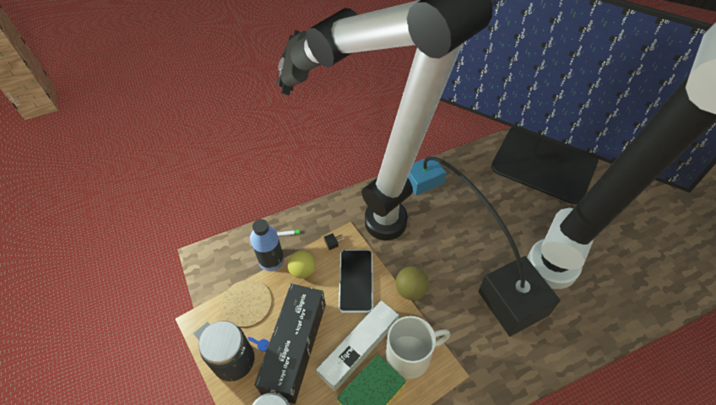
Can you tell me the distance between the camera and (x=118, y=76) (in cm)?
232.3

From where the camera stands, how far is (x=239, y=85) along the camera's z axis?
2.273 meters

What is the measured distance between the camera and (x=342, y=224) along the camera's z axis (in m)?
1.136

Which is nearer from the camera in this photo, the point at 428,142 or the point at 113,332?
the point at 113,332

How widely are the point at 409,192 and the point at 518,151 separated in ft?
1.205

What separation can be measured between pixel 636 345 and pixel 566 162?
1.449 ft

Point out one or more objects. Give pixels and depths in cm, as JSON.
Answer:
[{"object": "coaster", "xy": [246, 303], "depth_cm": 102.4}, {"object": "box", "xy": [291, 342], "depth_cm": 91.0}, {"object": "monitor", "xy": [577, 88], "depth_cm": 101.8}, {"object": "plug", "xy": [332, 240], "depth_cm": 108.7}]

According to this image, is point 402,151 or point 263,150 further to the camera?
point 263,150

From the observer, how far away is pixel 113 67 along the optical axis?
2.357 metres

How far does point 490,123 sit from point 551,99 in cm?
105.9

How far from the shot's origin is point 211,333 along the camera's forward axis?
88.1cm

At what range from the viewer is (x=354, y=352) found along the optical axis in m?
0.930

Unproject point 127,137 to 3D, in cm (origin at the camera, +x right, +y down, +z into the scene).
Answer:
(-95.1, -26.7, 210.6)

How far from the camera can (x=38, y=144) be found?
209.4 cm

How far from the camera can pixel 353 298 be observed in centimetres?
102.2

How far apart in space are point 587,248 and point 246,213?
1262 mm

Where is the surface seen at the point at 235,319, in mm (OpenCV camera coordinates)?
(-243, 231, 1006)
